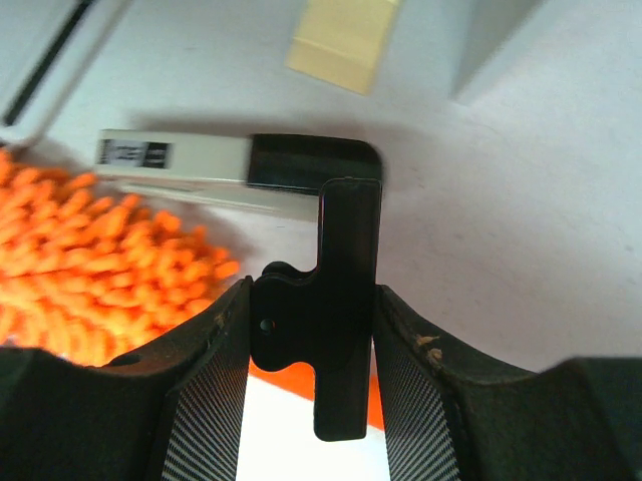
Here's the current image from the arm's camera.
### How far is the spot at (355,36) from me, looking through this camera (metres)? No need to be exact. Digits only.
0.23

### farther from camera: the spot at (342,381) than the spot at (639,120)? Reply YES or NO.
NO

### Is it more than 0.04 metres from the camera to the spot at (170,446)? Reply YES or NO.
YES

### Taking 0.3 metres as the threshold, is the spot at (329,276) beyond it from the camera? Reply YES or NO.
NO

### the depth at the spot at (630,112) (metres)? No need to be exact. Digits only.
0.24

### Estimate the distance that separates the spot at (342,381) and the spot at (170,446). Answer in metres. No need to be exact. Digits only.
0.09

